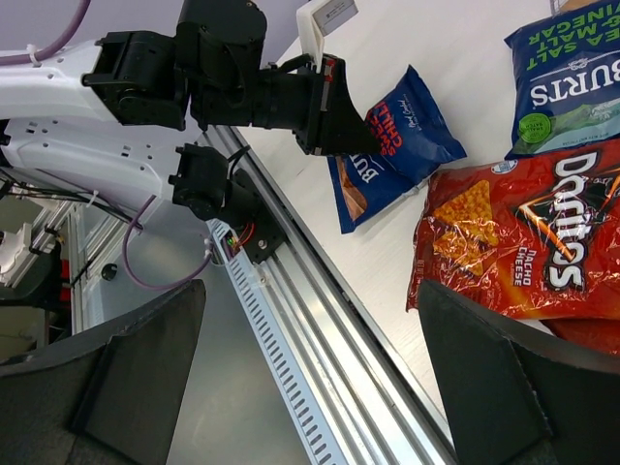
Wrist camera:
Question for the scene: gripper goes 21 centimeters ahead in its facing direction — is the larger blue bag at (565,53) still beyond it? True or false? true
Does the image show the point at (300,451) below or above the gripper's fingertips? below
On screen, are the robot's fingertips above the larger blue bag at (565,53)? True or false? false
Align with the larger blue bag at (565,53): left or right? right
